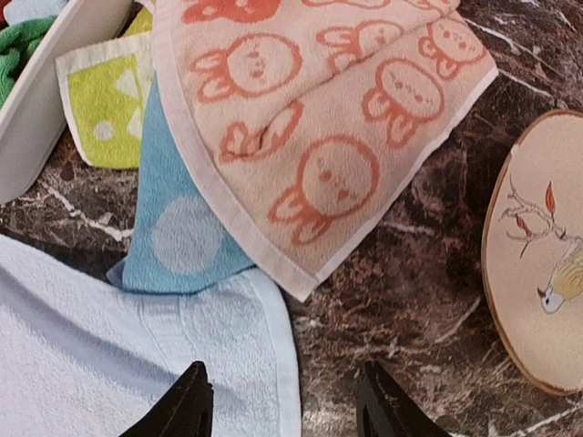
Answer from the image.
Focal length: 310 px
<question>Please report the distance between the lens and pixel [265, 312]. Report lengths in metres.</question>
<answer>approx. 0.178 m</answer>
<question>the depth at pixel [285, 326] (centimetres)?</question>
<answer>approx. 17.7 cm</answer>
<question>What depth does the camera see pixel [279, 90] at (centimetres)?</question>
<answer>approx. 16.0 cm</answer>
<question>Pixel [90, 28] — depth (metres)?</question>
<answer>approx. 0.167 m</answer>
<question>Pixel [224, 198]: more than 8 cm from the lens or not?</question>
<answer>yes</answer>
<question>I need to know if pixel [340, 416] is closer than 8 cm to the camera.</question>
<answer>no</answer>
